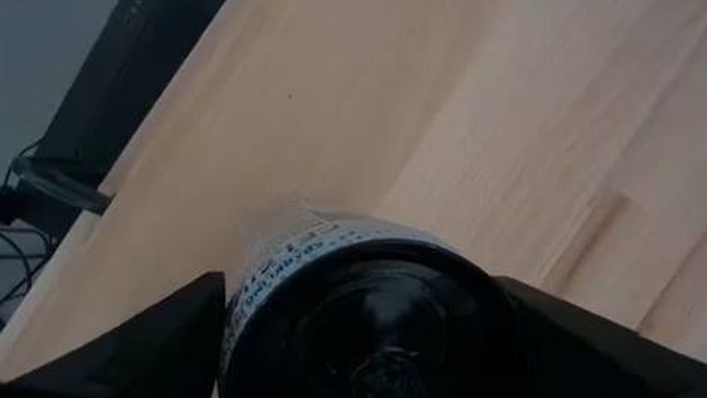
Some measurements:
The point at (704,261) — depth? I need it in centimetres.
Approximately 42.4 centimetres.
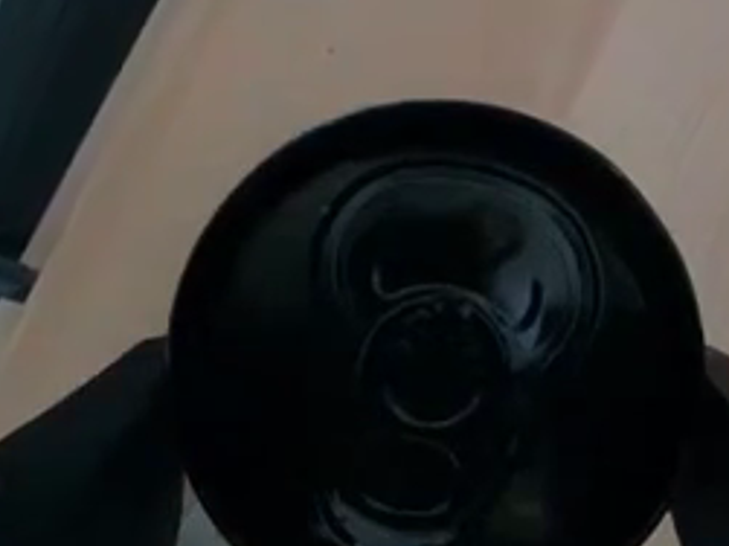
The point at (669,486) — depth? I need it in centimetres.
Approximately 9.9 centimetres.
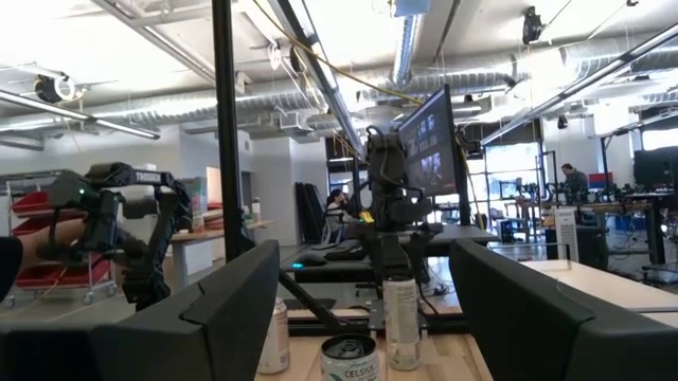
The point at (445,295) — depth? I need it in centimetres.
Approximately 89.3 centimetres.
